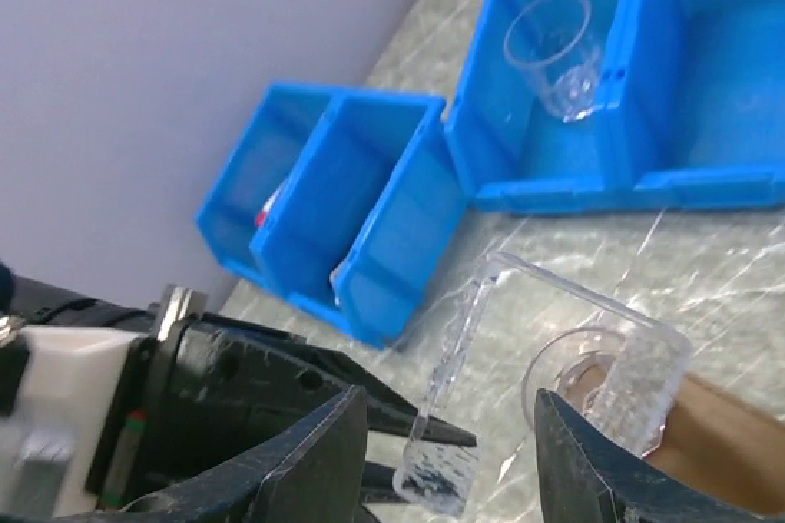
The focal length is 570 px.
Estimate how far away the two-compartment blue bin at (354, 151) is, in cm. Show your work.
Physical size ≈ 25.3 cm
Opposite edges: (287, 300), (399, 95)
Size in pixels = √((399 − 287)² + (300 − 95)²) = 234 px
Depth = focal length × physical size / size in pixels = 570 × 25.3 / 234 = 61.6 cm
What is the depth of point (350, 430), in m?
0.127
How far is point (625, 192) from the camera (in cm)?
46.6
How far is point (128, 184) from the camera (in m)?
0.687
